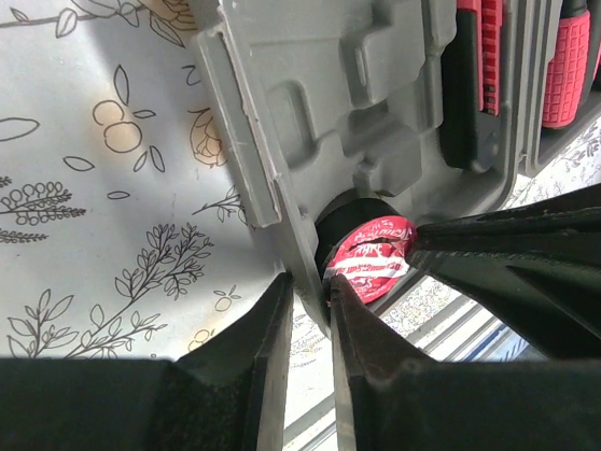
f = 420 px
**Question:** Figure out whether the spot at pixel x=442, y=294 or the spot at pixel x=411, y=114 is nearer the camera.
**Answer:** spot at pixel x=411, y=114

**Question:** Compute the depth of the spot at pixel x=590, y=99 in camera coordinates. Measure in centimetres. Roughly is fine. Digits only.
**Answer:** 23

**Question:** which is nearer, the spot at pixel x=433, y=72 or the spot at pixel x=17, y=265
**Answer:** spot at pixel x=17, y=265

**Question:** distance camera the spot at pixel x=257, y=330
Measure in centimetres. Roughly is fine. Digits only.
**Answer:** 9

